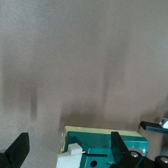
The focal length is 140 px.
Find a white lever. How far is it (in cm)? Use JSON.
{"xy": [69, 156], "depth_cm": 14.4}
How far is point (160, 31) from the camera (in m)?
0.206
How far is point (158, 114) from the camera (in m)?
0.232
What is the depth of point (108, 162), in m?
0.169
